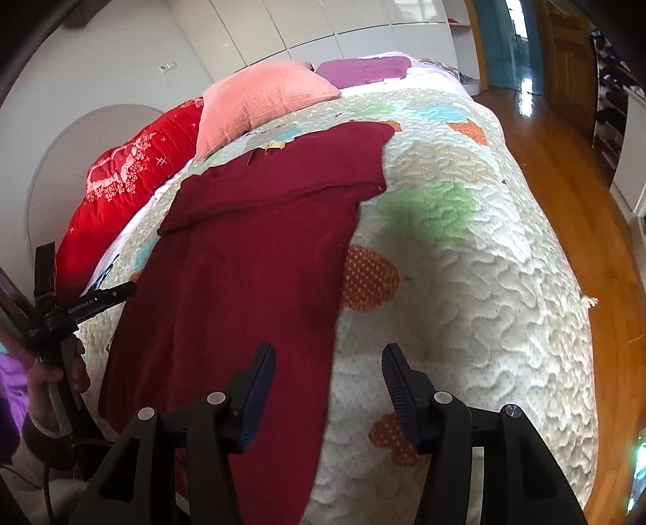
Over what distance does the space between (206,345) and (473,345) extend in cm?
20.9

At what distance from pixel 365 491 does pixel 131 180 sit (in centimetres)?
85.0

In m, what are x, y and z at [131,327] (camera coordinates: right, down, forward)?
(-0.262, 0.056, 0.262)

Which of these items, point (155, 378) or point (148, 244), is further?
point (148, 244)

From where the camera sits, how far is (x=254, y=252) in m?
0.243

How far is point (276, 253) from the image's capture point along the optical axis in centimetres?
22.9

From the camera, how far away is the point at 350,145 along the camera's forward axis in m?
0.269

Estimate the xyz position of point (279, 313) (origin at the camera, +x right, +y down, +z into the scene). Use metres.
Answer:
(-0.035, 0.021, 0.192)

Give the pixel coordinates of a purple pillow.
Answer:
[363,69]

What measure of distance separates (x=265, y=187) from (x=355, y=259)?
0.174m

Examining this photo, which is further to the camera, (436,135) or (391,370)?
(436,135)

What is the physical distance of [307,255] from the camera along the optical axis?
0.213 meters

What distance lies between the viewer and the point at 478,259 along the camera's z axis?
0.545 feet

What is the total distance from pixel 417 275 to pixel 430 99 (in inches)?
16.92

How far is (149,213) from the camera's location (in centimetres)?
51.2

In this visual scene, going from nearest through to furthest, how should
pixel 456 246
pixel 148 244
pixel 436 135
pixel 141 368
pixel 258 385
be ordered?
pixel 258 385 < pixel 456 246 < pixel 141 368 < pixel 436 135 < pixel 148 244

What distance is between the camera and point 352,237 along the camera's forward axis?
21.8cm

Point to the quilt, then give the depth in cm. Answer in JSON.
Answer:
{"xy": [464, 283], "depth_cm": 16.0}

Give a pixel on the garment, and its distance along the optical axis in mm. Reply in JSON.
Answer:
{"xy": [250, 259], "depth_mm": 239}

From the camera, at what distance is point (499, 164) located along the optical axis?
233mm
